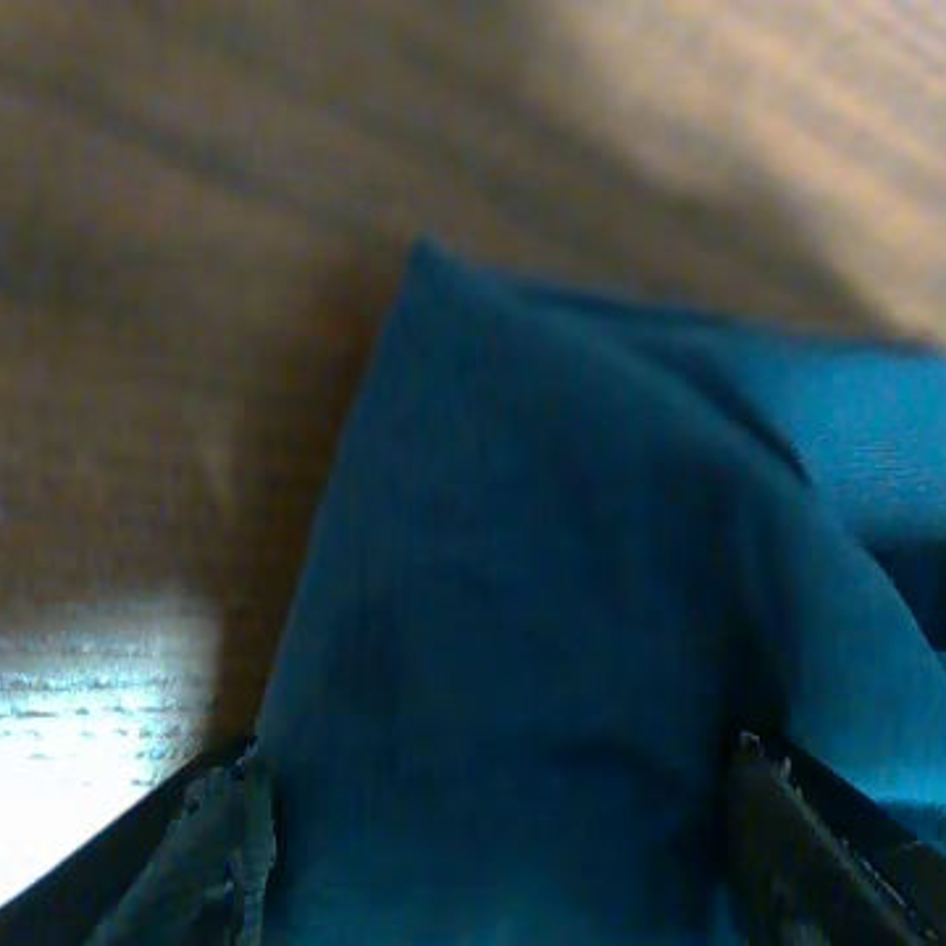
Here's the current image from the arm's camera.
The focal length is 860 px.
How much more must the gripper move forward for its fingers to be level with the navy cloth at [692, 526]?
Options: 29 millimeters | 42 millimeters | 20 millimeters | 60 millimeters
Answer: 42 millimeters
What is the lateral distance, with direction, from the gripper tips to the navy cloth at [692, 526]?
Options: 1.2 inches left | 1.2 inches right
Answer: 1.2 inches right
